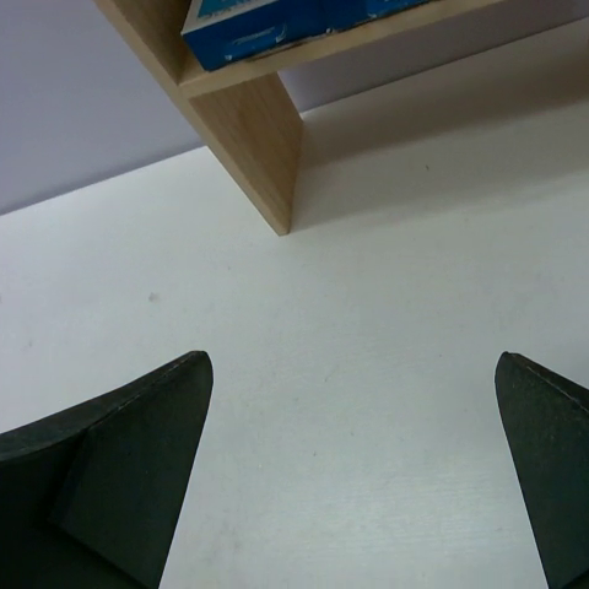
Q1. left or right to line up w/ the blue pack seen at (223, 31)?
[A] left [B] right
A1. [A] left

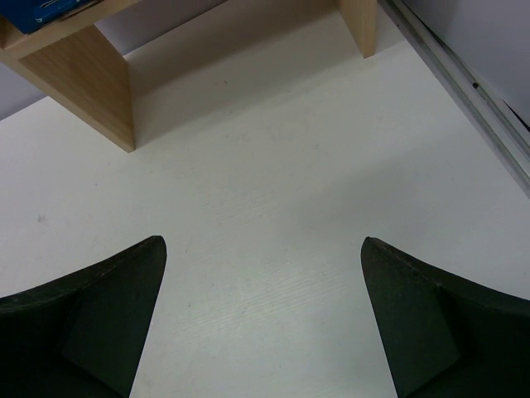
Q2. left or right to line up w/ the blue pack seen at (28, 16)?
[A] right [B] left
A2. [B] left

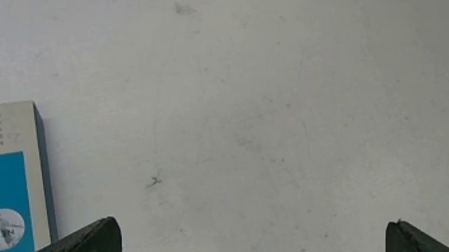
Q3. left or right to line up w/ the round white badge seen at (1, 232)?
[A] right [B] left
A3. [B] left

